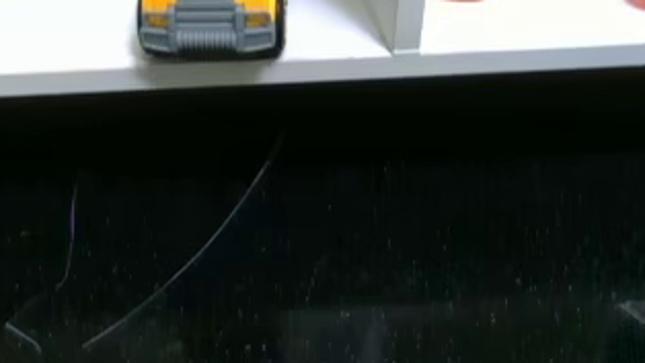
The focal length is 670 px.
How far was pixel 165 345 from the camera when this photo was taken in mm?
288

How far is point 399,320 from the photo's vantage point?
310 millimetres

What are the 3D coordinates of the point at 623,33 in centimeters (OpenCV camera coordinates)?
(13.7, -6.8, 32.0)

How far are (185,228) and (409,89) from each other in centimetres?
21.1

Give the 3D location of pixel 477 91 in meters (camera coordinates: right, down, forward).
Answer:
(0.108, -0.064, 0.483)

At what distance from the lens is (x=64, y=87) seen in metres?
0.283

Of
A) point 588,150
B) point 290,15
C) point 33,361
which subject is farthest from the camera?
point 588,150

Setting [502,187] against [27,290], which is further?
[502,187]

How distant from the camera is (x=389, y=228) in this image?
0.361 m

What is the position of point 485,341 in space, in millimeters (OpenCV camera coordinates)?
(69, 69, 304)

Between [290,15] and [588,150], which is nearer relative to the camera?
[290,15]

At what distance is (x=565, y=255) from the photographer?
35.3cm

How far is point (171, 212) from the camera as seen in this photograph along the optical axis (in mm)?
360

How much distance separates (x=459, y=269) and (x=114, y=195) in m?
0.190

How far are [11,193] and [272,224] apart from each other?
15.2cm

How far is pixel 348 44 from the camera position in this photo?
1.008 ft

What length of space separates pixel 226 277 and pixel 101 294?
2.36 inches

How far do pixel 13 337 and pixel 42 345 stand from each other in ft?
0.048

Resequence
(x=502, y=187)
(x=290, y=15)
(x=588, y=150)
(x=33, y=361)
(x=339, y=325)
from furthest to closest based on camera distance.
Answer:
(x=588, y=150) → (x=502, y=187) → (x=290, y=15) → (x=339, y=325) → (x=33, y=361)

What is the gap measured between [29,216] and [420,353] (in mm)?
214

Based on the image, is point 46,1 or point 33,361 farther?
point 46,1

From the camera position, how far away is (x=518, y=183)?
15.75 inches

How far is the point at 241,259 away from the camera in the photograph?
13.20 inches
